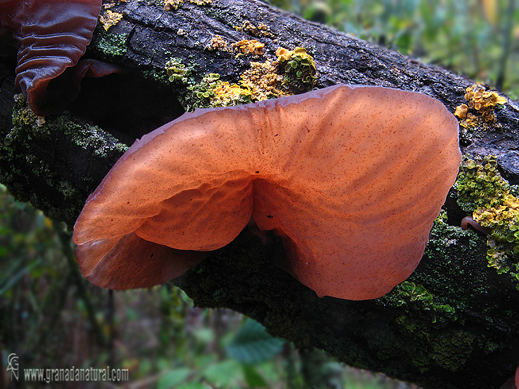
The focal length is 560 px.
Say the depth of the fungus cap @ (287, 186).
A. 3.8 inches
B. 2.6 inches
C. 5.5 inches
Answer: A
Distance, the yellow lichen @ (479, 106) to the fungus cap @ (287, 186)?
A. 0.9 inches
B. 4.0 inches
C. 1.9 inches
Answer: C
Where along the depth axis is the yellow lichen @ (479, 106), counting from the camera?
A. 8.8 inches
B. 4.6 inches
C. 1.2 inches
D. 2.4 inches
Answer: B
What is the depth value of the spot at pixel (259, 293)?
A. 4.9 inches
B. 2.2 inches
C. 1.0 inches
Answer: A
